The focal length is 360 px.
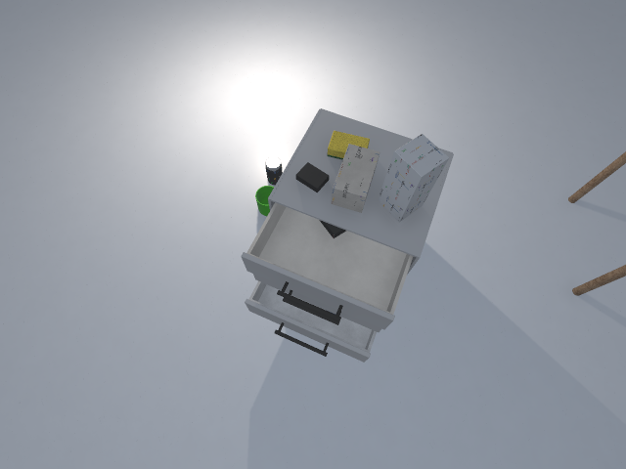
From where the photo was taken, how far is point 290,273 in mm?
801

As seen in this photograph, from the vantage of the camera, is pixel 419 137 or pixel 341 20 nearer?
pixel 419 137

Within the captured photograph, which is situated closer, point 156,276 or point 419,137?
point 419,137

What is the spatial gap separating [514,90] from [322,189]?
130.2 cm

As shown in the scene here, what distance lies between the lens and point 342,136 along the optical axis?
92.1cm

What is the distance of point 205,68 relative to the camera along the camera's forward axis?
168.2cm

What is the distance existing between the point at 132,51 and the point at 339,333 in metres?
1.64

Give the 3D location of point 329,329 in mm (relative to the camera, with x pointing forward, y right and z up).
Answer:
(1053, 47, -277)

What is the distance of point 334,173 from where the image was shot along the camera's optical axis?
90.9cm

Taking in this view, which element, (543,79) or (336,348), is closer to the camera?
(336,348)

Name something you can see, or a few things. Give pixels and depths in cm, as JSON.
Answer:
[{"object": "jar", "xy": [273, 169], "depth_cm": 131.4}, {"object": "sponge", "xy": [341, 144], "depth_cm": 90.9}, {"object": "box", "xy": [312, 177], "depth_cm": 87.8}]

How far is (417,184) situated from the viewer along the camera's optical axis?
27.89 inches

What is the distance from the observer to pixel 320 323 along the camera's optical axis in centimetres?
106.0

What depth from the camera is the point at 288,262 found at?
2.999 feet

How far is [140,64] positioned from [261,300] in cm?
132.5

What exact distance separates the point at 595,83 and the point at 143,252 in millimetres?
2095

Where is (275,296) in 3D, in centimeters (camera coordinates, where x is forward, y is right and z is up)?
(109.4, -11.4, -18.8)

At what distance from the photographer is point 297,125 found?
5.055 feet
